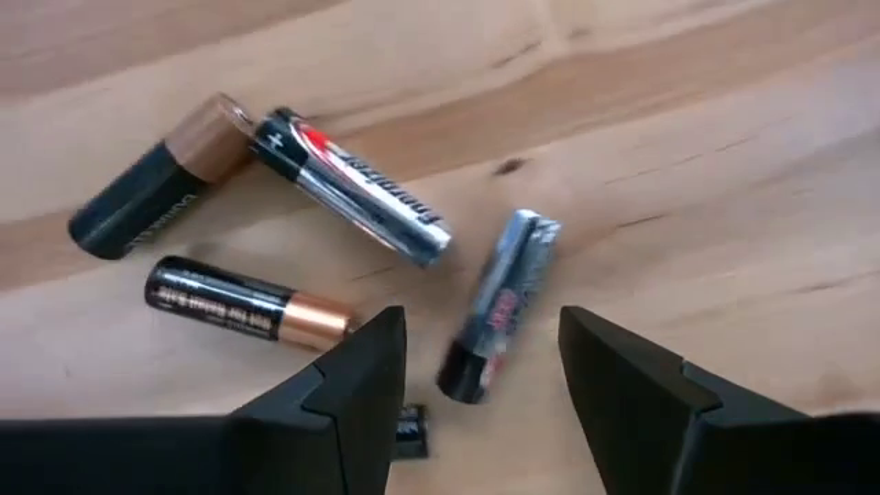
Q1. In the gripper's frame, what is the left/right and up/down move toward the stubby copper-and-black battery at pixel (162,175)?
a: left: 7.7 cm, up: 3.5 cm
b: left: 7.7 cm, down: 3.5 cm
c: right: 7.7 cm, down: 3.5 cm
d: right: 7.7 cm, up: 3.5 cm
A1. a

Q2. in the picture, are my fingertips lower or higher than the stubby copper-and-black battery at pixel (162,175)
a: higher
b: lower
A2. b

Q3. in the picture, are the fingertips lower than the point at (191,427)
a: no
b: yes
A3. a

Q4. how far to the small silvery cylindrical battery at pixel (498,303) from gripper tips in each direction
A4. Right: 0.4 cm, up: 0.2 cm, forward: 0.8 cm.

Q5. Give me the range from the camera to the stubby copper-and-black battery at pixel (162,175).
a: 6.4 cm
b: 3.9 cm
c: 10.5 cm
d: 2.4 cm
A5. c

